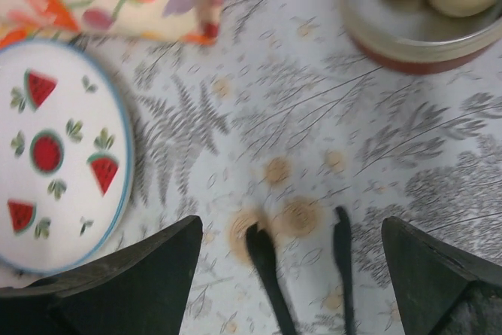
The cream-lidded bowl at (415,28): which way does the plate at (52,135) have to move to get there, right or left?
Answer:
right
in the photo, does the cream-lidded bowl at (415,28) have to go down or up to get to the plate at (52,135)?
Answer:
down
